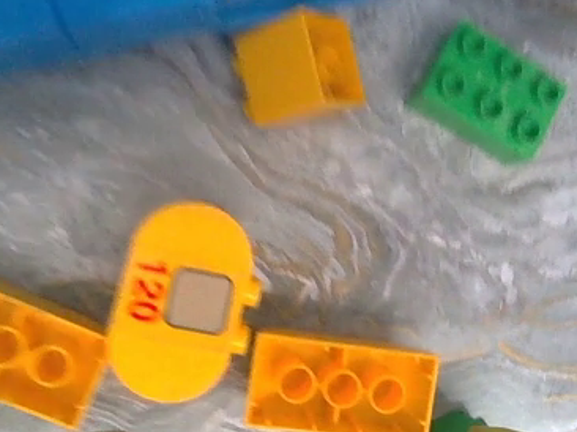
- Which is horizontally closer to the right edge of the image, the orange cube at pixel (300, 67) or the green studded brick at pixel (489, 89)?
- the green studded brick
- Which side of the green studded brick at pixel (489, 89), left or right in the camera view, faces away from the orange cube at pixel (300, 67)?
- right
